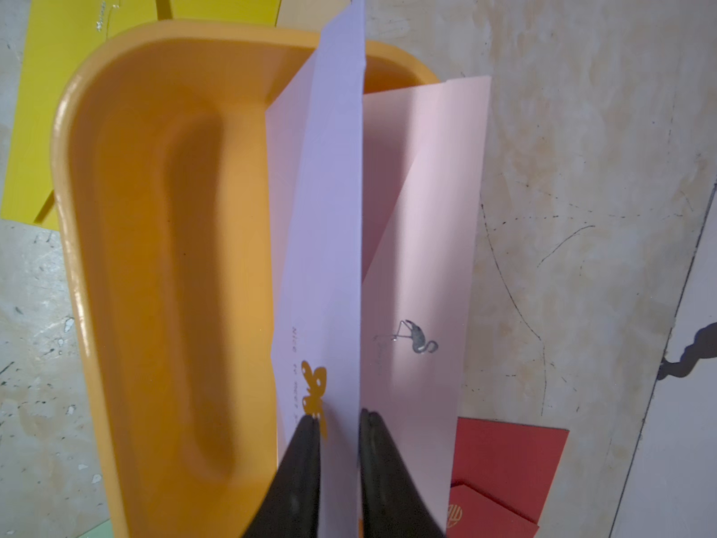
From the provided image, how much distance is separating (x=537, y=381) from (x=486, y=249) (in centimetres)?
13.3

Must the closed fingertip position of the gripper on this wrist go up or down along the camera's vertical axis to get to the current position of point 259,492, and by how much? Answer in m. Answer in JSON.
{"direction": "down", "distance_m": 0.089}

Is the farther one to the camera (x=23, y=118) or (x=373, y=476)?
(x=23, y=118)

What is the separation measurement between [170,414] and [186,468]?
0.036 metres

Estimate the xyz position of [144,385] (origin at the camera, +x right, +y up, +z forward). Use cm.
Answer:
(-10.2, -5.1, 13.8)

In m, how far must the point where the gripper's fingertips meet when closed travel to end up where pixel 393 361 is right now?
0.058

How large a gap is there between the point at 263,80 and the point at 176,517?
8.33 inches

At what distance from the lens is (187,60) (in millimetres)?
111

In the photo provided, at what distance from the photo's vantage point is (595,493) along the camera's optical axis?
0.345 metres

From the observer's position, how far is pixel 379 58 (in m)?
0.124

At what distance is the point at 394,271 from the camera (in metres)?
0.143

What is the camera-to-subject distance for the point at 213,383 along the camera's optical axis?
19.0cm

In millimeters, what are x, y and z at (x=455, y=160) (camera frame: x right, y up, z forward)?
(40, 43, 129)

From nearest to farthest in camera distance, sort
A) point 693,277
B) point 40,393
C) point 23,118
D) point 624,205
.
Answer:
1. point 23,118
2. point 40,393
3. point 624,205
4. point 693,277

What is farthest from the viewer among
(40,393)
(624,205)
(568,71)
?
(624,205)

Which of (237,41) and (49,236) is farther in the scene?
(49,236)

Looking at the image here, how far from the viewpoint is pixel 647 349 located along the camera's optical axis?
324 millimetres

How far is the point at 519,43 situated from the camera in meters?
0.216

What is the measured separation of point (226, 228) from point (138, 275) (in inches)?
2.14

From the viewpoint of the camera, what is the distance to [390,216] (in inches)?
5.48

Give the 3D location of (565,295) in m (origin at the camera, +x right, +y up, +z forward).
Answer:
(0.179, -0.021, 0.276)

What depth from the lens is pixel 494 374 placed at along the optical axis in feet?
0.884

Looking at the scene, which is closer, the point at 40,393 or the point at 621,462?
the point at 40,393

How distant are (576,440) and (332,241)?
0.362m

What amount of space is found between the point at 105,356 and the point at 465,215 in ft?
0.510

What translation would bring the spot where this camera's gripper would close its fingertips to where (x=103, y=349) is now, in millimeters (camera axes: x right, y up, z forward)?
(-93, 18, 15)

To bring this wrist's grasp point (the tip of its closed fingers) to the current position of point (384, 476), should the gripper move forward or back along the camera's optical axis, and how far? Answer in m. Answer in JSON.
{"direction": "back", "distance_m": 0.027}
